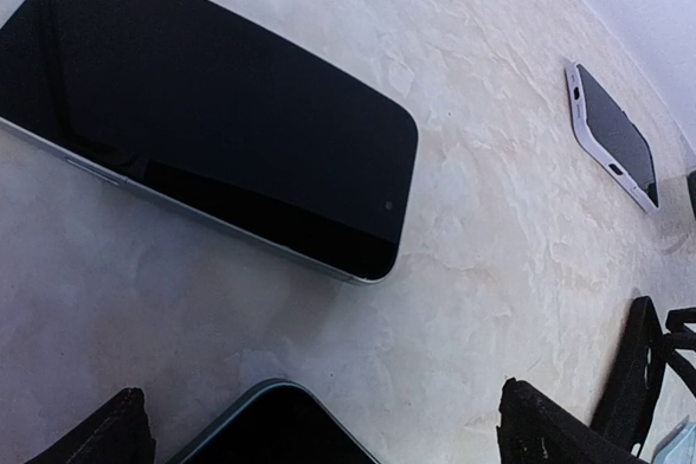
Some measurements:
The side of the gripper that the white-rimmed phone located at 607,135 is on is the right.
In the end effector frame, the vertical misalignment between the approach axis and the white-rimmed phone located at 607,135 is twenty-three millimetres up.
